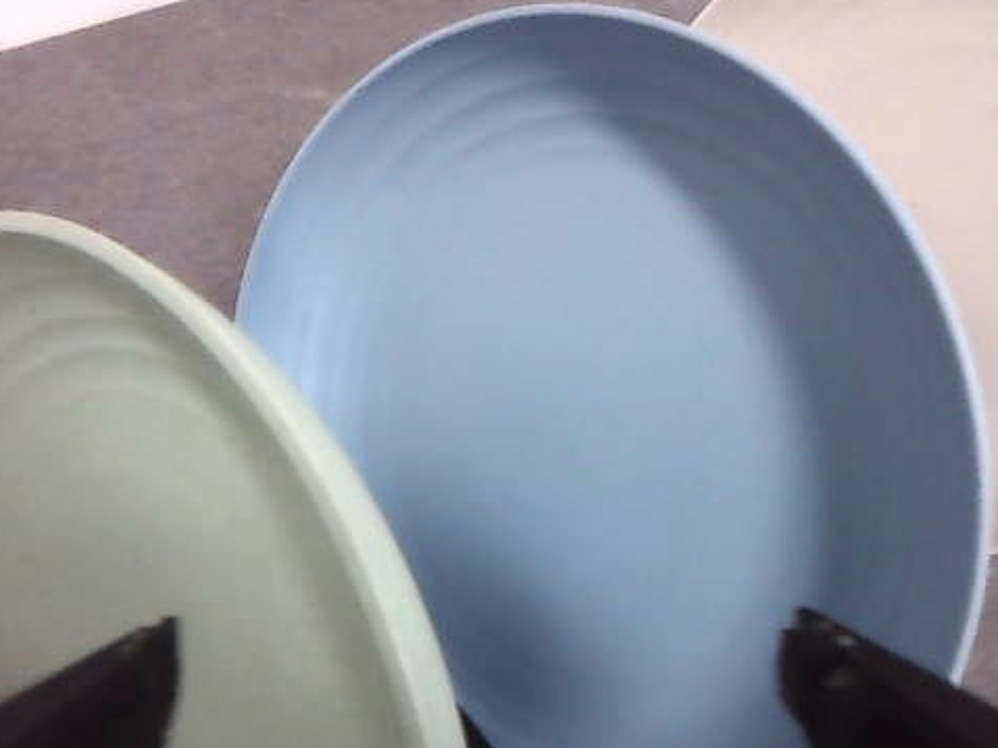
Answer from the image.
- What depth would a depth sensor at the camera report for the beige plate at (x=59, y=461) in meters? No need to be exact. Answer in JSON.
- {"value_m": 0.19}
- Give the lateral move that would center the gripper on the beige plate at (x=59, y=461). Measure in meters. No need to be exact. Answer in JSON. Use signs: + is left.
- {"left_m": 0.09}
